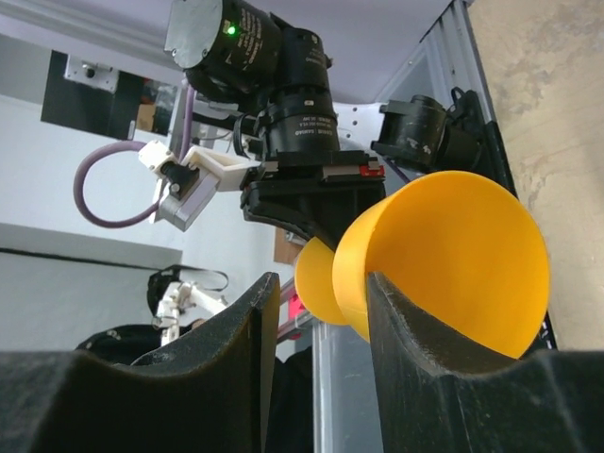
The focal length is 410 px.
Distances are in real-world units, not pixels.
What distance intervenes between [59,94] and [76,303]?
1863 mm

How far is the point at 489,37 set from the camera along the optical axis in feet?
1.905

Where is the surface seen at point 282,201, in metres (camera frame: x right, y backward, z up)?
(-0.013, -0.290, 0.017)

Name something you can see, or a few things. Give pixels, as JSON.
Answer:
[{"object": "bowl", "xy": [458, 236]}]

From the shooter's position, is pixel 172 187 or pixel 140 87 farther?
pixel 140 87

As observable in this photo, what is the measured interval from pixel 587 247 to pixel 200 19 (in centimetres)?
40.2

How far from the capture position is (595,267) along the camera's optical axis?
0.379 metres

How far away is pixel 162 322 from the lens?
116.8cm

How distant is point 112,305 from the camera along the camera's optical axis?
2.664m

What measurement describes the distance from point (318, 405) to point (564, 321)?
583mm

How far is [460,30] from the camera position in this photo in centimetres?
63.9

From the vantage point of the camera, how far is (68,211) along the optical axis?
2553 mm

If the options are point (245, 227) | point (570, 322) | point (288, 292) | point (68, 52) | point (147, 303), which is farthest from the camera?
point (245, 227)

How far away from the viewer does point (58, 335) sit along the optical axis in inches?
98.17

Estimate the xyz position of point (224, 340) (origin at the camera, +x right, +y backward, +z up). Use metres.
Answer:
(-0.015, -0.083, -0.023)

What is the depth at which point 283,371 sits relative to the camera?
1.060 metres

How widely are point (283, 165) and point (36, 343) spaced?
2738 mm

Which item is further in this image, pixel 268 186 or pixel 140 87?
pixel 140 87
